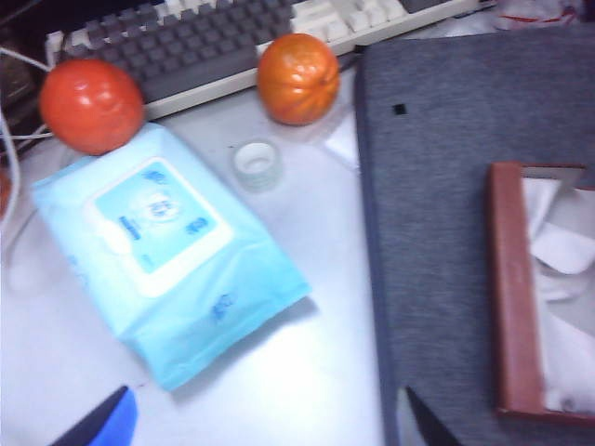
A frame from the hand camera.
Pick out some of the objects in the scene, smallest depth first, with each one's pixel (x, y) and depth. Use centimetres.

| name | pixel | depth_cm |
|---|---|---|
| brown box | [520, 391] | 22.2 |
| blue wet wipes pack | [178, 268] | 29.0 |
| white tissue | [561, 222] | 29.2 |
| red tomato | [94, 107] | 33.0 |
| gray fabric mat | [432, 115] | 35.7 |
| red tomato | [297, 81] | 36.0 |
| white cable | [14, 165] | 37.5 |
| clear tape roll | [257, 163] | 38.2 |
| computer keyboard | [180, 54] | 42.2 |

